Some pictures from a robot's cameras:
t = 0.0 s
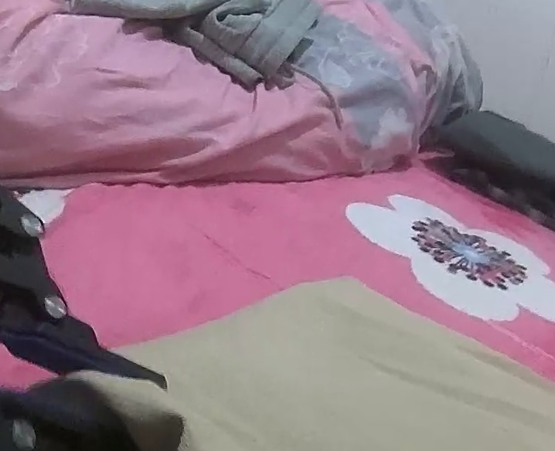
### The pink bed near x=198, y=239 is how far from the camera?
~425 mm

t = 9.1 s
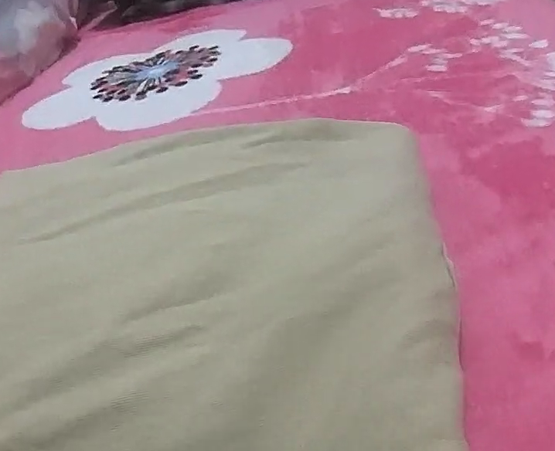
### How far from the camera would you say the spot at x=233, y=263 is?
~208 mm

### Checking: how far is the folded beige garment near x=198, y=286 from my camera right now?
~201 mm

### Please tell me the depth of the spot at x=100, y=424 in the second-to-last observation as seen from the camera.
~154 mm

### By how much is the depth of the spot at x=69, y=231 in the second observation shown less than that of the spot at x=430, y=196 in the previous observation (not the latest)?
468 mm

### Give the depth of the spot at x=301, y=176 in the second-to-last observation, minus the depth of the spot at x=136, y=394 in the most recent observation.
440 mm

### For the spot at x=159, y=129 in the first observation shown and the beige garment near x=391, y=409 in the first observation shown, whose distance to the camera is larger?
the spot at x=159, y=129 in the first observation shown

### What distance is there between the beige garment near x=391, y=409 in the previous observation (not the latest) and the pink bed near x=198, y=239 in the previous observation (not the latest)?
~223 mm

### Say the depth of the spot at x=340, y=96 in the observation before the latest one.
~647 mm

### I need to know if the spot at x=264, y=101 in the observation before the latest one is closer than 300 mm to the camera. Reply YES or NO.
NO

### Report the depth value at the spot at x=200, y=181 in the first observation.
~539 mm

